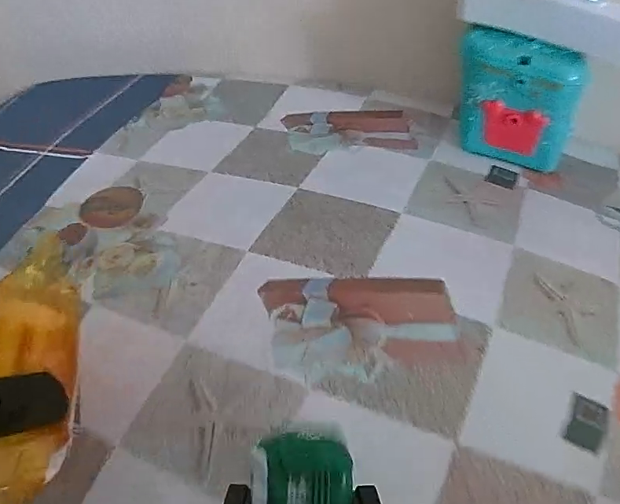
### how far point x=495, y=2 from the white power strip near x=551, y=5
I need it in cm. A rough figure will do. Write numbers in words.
Three centimetres

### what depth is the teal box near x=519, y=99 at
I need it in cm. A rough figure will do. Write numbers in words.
Twenty-seven centimetres

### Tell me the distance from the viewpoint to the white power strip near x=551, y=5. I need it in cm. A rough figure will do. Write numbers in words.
Twenty-three centimetres

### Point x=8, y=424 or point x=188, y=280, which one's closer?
Point x=8, y=424

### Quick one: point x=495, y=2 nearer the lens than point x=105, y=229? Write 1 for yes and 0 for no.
1

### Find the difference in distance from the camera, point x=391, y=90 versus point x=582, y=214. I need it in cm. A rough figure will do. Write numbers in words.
Eleven centimetres

